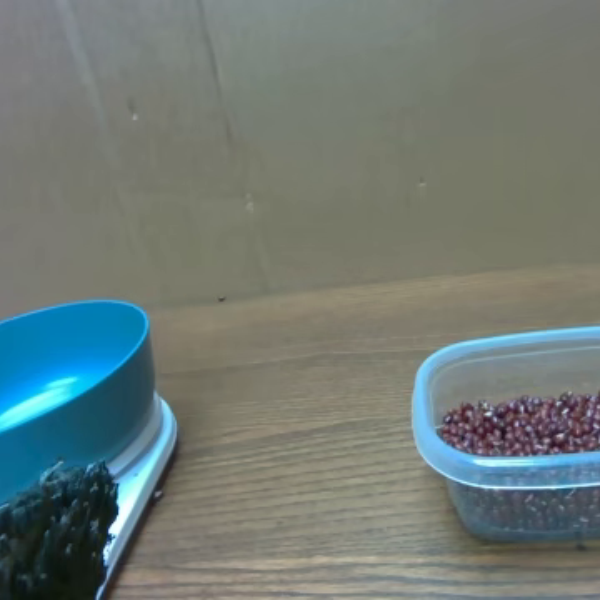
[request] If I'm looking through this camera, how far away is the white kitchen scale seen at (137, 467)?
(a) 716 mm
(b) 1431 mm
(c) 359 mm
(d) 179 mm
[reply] c
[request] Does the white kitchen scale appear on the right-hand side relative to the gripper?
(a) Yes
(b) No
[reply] b
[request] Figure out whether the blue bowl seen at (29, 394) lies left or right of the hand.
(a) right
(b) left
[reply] b
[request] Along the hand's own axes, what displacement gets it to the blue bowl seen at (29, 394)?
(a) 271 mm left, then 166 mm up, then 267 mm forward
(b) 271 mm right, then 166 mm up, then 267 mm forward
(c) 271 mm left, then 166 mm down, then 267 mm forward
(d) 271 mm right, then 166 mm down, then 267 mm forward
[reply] c
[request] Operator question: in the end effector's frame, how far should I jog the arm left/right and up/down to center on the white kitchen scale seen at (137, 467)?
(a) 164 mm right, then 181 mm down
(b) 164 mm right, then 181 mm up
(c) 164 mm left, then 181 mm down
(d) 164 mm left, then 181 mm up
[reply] c
